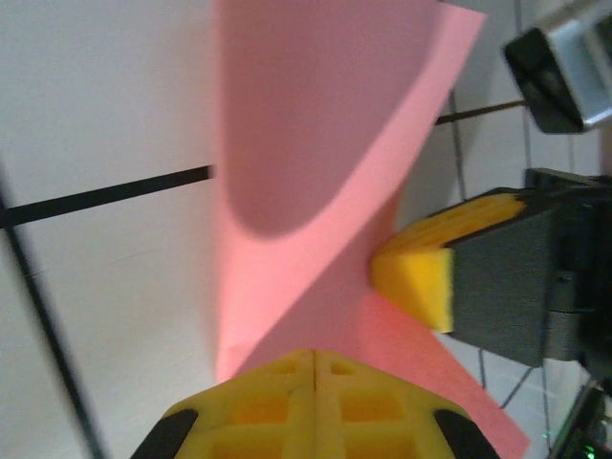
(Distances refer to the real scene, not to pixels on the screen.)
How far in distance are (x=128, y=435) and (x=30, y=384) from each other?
2.9cm

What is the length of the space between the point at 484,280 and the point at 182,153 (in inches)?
4.23

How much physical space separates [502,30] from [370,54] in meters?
0.138

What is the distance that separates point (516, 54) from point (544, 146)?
0.573ft

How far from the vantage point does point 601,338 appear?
12.8cm

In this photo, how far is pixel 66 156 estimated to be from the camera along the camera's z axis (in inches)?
3.54

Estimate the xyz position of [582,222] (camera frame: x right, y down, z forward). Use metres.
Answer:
(0.094, -0.003, 0.127)

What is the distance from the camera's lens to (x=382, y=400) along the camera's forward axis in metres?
0.071

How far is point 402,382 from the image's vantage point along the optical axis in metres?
0.074

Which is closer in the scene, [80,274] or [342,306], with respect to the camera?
[80,274]

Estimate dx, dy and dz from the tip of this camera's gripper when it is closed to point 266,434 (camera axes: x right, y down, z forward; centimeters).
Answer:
(-0.7, -0.3, -3.5)

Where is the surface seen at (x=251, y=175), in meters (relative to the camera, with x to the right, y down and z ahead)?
(-0.017, -0.018, 0.123)

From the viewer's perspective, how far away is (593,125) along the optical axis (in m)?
0.133

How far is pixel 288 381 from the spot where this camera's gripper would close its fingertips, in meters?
0.020

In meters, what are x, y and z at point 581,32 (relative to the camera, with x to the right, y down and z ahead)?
(0.088, -0.064, 0.119)

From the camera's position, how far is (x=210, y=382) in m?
0.117

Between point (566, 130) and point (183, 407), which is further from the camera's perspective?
point (566, 130)

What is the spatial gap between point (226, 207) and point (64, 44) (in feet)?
0.187

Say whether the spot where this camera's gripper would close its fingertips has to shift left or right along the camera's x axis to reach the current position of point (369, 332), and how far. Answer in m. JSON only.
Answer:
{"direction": "right", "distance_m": 0.027}

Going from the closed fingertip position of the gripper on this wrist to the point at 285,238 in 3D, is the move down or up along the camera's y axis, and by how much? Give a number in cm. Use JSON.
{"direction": "up", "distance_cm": 3.2}

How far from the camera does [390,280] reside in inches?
6.07

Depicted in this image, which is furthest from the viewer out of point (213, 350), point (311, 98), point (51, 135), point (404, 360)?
point (404, 360)

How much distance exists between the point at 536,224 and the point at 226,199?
0.330ft

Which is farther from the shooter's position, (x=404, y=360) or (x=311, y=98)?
(x=404, y=360)

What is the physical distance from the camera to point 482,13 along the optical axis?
22.0 centimetres

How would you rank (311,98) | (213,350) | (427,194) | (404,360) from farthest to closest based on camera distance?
(427,194) → (404,360) → (311,98) → (213,350)

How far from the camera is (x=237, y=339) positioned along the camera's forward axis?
122mm
